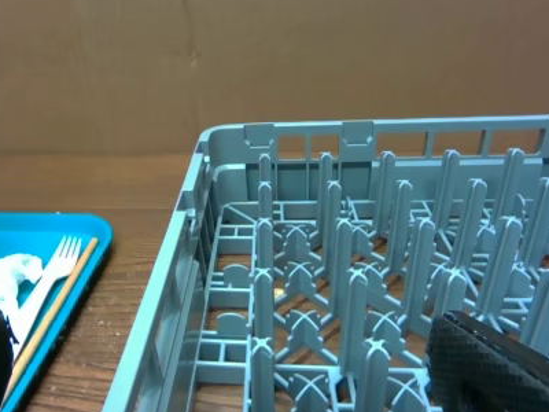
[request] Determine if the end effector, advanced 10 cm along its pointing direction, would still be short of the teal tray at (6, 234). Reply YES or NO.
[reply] YES
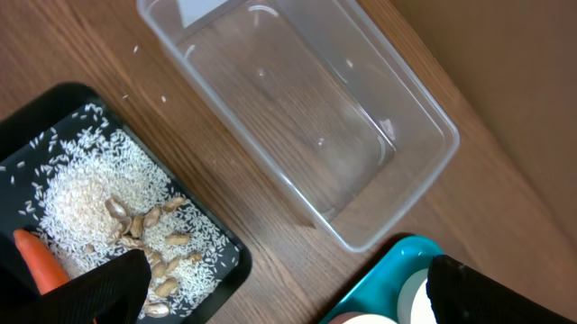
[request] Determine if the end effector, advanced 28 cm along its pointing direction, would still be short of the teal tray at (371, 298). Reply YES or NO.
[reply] NO
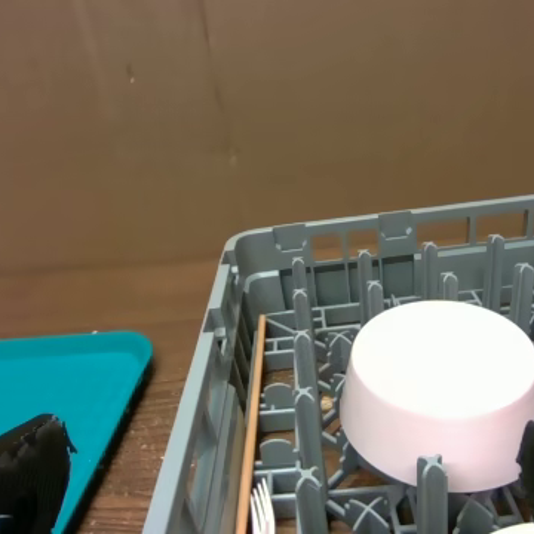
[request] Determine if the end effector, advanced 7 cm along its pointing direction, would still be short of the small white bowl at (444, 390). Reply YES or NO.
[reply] YES
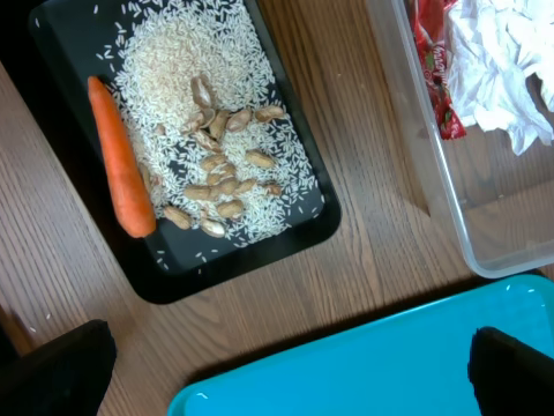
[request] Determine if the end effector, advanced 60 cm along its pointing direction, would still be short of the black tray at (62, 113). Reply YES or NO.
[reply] NO
